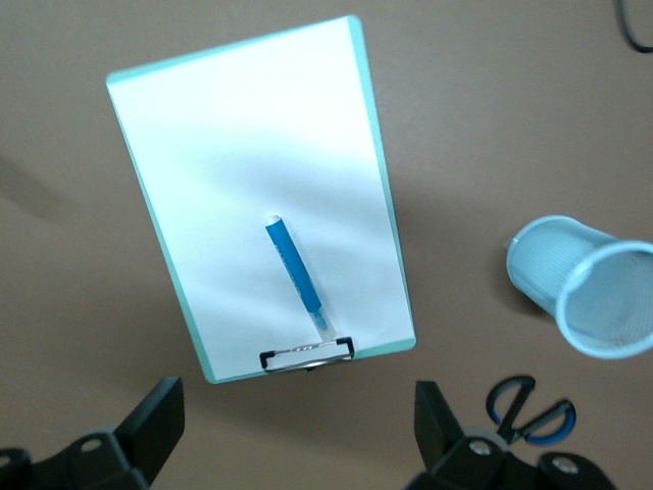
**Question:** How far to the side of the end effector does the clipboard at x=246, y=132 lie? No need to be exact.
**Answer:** Close to 6 centimetres to the left.

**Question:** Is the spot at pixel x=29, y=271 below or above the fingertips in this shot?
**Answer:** The spot at pixel x=29, y=271 appears above the fingertips in the shot.

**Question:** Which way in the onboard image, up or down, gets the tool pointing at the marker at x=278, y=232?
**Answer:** It has to go up to point at the marker.

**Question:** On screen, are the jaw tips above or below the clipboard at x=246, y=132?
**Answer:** In the frame, the jaw tips are below the clipboard at x=246, y=132.

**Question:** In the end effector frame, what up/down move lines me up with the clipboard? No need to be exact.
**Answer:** You need 14 centimetres up.

